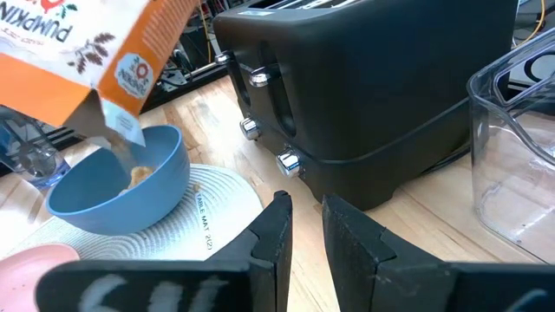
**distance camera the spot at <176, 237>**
Approx. 11.7 in.

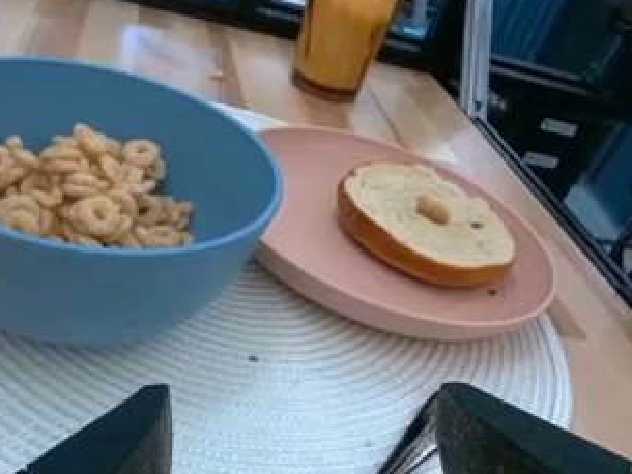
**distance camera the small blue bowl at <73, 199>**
Approx. 10.6 in.

